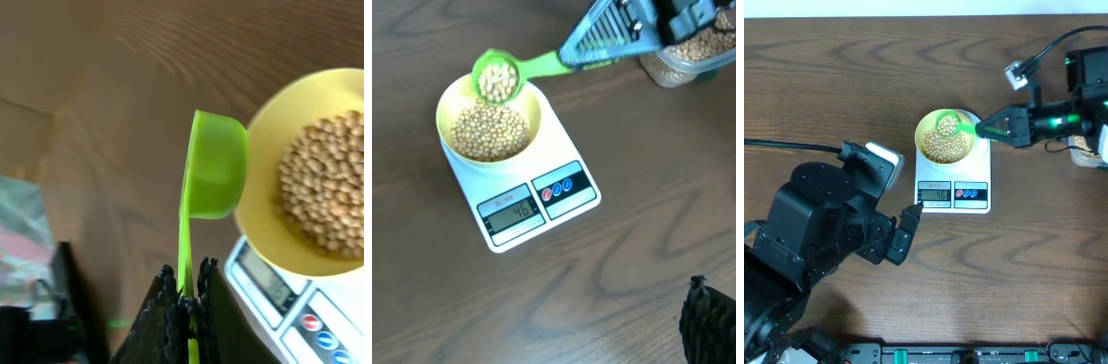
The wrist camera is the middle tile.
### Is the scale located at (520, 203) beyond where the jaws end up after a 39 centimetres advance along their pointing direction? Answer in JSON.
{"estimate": false}

